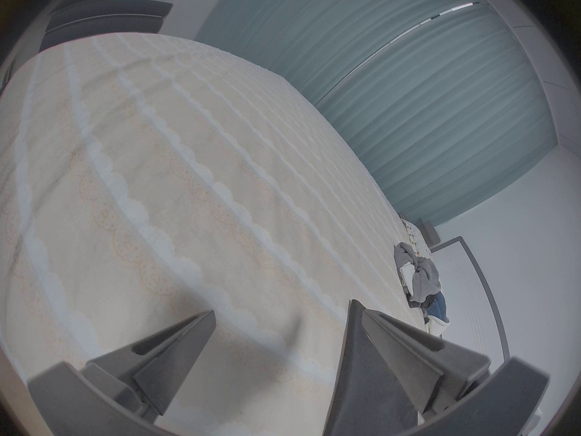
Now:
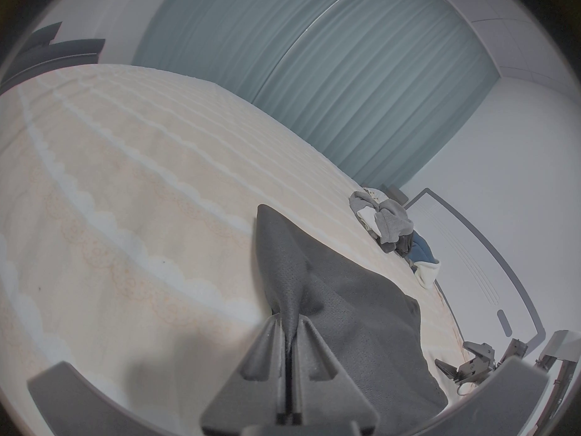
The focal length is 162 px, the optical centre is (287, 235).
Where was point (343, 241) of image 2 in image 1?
[388, 307]
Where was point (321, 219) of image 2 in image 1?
[379, 287]
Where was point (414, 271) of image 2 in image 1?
[425, 323]
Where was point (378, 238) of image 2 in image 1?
[409, 294]
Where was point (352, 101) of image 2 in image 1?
[414, 131]
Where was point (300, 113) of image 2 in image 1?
[360, 129]
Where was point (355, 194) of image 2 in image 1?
[401, 245]
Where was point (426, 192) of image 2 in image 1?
[458, 240]
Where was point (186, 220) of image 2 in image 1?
[318, 321]
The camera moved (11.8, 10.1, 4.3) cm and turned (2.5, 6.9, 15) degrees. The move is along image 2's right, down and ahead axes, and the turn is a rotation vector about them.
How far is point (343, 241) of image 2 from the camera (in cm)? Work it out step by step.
Match in image 1: (388, 307)
Lens distortion: too large to triangulate
Depth by eye ~ 27.4 cm
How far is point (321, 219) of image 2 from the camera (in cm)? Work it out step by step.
Match in image 1: (379, 287)
Lens distortion: too large to triangulate
Depth by eye ~ 27.6 cm
